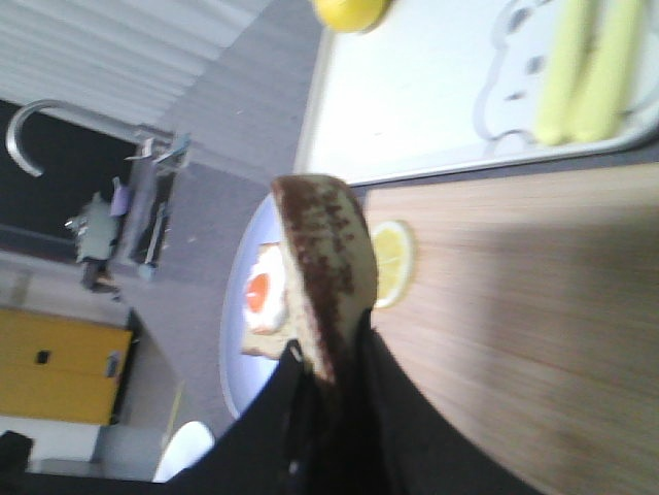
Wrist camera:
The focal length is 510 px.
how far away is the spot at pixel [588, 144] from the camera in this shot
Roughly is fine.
That's 23 cm.
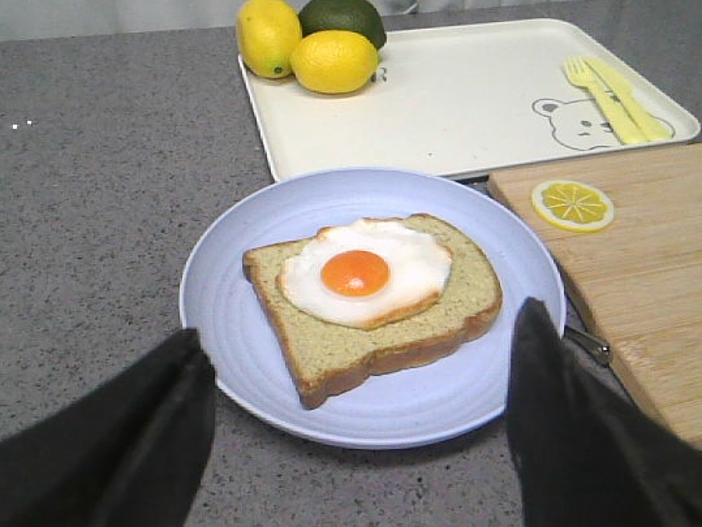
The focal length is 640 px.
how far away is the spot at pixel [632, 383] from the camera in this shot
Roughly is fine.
That's 35 cm.
